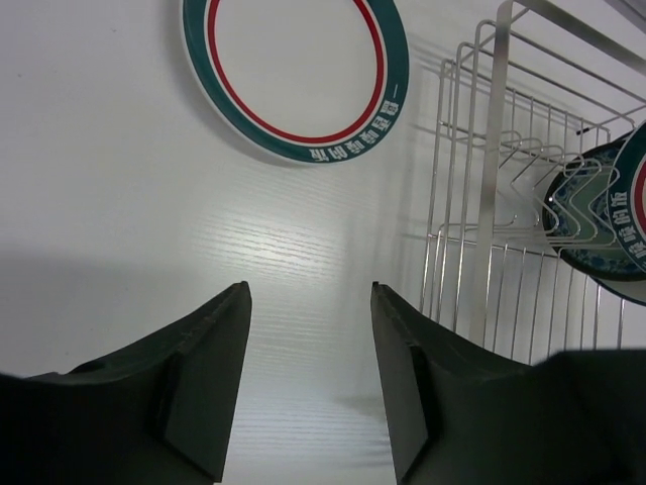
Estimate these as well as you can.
Tool tip moves 700 mm along its heading. Still short of the dish rack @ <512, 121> afterwards? (yes/no)
Answer:
No.
Tool tip moves 500 mm along its heading. Still short of the plate @ <243, 50> afterwards? (yes/no)
Answer:
No.
How far do I need to slide sideways to line up with the plate @ <243, 50>? Roughly is fine.
Answer:
Left: 57 mm.
Where is the dish rack left-right relative to the gripper fingers, and how far? Roughly is fine.
Answer:
Right: 220 mm.
